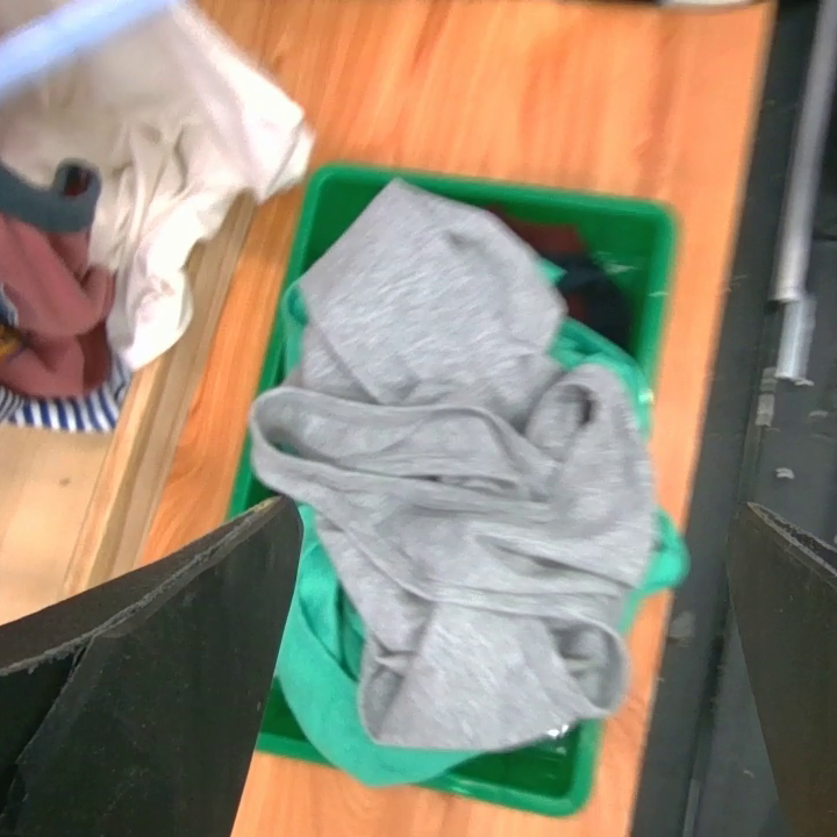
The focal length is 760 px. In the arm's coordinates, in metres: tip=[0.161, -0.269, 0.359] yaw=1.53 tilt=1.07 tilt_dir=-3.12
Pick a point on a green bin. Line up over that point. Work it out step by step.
Green bin: at (534, 780)
Where the gripper would land: (566, 551)
Error right in the picture ≈ -0.023 m
Error up in the picture ≈ -0.127 m
Picture right, in the arm's axes = (cos(yaw), sin(yaw)) = (cos(1.53), sin(1.53)) = (0.041, 0.999)
Picture up, in the arm's axes = (-sin(yaw), cos(yaw)) = (-0.999, 0.041)
Move = error right · picture right + error up · picture up = -0.023 · (0.041, 0.999) + (-0.127) · (-0.999, 0.041) = (0.126, -0.028) m
Goal = tip + move = (0.161, -0.269) + (0.126, -0.028) = (0.287, -0.297) m
Distance to move = √(0.126² + (-0.028)²) = 0.129 m
Lined up before the move (within 0.02 m)? 0.129 ≥ 0.02, so no
